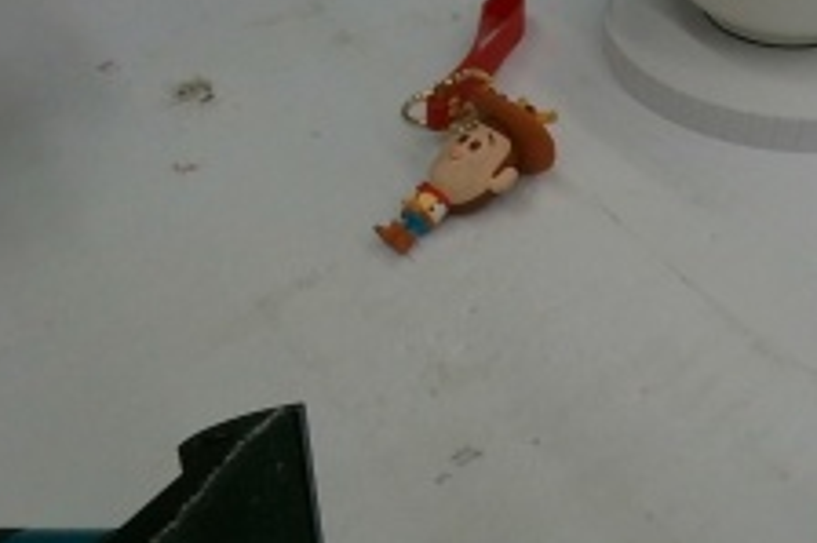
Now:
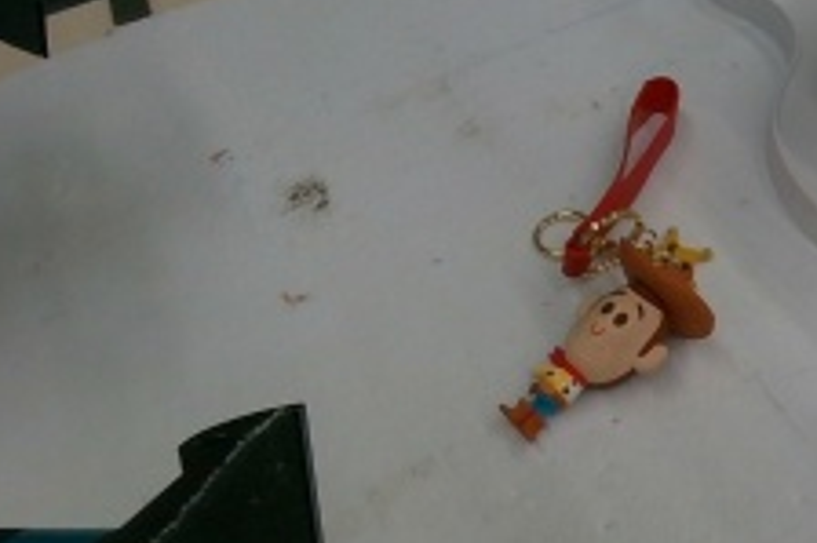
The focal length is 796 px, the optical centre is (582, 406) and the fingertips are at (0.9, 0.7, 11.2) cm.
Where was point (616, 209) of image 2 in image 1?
[468, 67]
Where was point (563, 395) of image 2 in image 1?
[429, 213]
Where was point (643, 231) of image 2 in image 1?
[495, 93]
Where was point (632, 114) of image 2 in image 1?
[484, 16]
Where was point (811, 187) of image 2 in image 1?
[639, 58]
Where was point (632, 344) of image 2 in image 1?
[486, 166]
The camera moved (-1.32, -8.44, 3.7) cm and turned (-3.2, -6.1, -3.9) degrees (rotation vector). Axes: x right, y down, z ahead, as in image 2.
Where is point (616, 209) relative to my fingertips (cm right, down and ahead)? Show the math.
Match in image 1: (468, 67)
Lens distortion: small
Without the rotation = (468, 67) rotated by (3.2, 6.1, 3.9) degrees = (577, 12)
Disparity in y = 12 - 209 = -197 px
Pixels from centre = 12 - 406 = -394 px
Depth = (focal length × move down - pixels from centre × move ahead) / disparity = (796 × (-8.44) - (-394) × 3.7) / (-197) = (-6718.24 - (-1457.8)) / (-197) = -5260.44 / (-197) = 26.7 cm
Right of the camera = (x - centre x) × depth / focal length = (616 - 582) × 26.7 / 796 = 1.1 cm
Down from the camera = (y - centre y) × depth / focal length = (209 - 406) × 26.7 / 796 = -6.6 cm
Offset = (right, down, depth) - fingertips = (1.1, -6.6, 26.7) - (0.9, 0.7, 11.2) = (0.2, -7.3, 15.5) cm
Would the fingertips close on that exact spot? no
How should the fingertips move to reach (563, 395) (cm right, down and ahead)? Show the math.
Match in image 1: (429, 213)
Lens distortion: small
Without the rotation = (429, 213) rotated by (3.2, 6.1, 3.9) degrees = (529, 161)
Disparity in y = 161 - 395 = -234 px
Pixels from centre = 161 - 406 = -245 px
Depth = (focal length × move down - pixels from centre × move ahead) / disparity = (796 × (-8.44) - (-245) × 3.7) / (-234) = (-6718.24 - (-906.5)) / (-234) = -5811.74 / (-234) = 24.8 cm
Right of the camera = (x - centre x) × depth / focal length = (563 - 582) × 24.8 / 796 = -0.6 cm
Down from the camera = (y - centre y) × depth / focal length = (395 - 406) × 24.8 / 796 = -0.3 cm
Offset = (right, down, depth) - fingertips = (-0.6, -0.3, 24.8) - (0.9, 0.7, 11.2) = (-1.5, -1.0, 13.6) cm
Would the fingertips close on that exact spot? no
